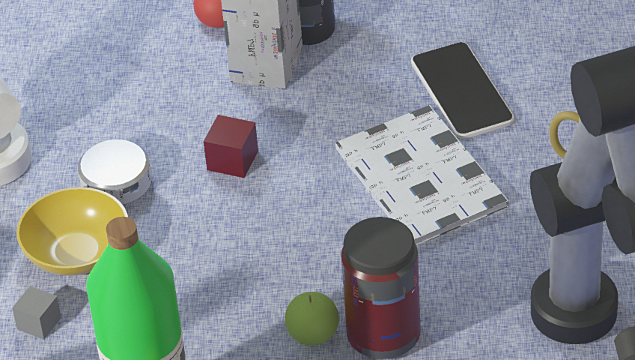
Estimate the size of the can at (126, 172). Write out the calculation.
True span ≈ 8.8 cm
Edges: (83, 154), (150, 183)
Span in pixels = sqrt((150 - 83)^2 + (183 - 154)^2) = 73 px
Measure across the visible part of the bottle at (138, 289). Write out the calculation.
True span ≈ 8.6 cm
Edges: (88, 297), (174, 284)
Span in pixels = sqrt((174 - 88)^2 + (297 - 284)^2) = 87 px
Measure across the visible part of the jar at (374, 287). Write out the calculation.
True span ≈ 8.0 cm
Edges: (344, 290), (419, 285)
Span in pixels = sqrt((419 - 344)^2 + (290 - 285)^2) = 75 px
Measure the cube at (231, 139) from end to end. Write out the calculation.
True span ≈ 6.6 cm
Edges: (224, 173), (236, 119)
Span in pixels = sqrt((236 - 224)^2 + (173 - 119)^2) = 55 px
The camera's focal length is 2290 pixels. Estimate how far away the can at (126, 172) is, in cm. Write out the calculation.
Depth = focal length * true span / span in pixels = 2290 * 8.8 / 73 = 276.1 cm
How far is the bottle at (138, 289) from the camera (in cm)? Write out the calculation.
Depth = focal length * true span / span in pixels = 2290 * 8.6 / 87 = 226.4 cm
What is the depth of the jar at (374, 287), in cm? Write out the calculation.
Depth = focal length * true span / span in pixels = 2290 * 8.0 / 75 = 244.3 cm
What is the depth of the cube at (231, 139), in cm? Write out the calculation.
Depth = focal length * true span / span in pixels = 2290 * 6.6 / 55 = 274.8 cm
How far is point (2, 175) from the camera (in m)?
2.719
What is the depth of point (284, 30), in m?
2.776
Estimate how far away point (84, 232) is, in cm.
266.5
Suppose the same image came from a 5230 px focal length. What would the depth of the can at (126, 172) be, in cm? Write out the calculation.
Depth = focal length * true span / span in pixels = 5230 * 8.8 / 73 = 630.5 cm
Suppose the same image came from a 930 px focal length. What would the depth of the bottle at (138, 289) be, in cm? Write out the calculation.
Depth = focal length * true span / span in pixels = 930 * 8.6 / 87 = 91.9 cm
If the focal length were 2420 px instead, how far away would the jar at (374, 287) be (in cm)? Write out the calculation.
Depth = focal length * true span / span in pixels = 2420 * 8.0 / 75 = 258.1 cm
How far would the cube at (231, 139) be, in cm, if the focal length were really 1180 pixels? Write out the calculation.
Depth = focal length * true span / span in pixels = 1180 * 6.6 / 55 = 141.6 cm
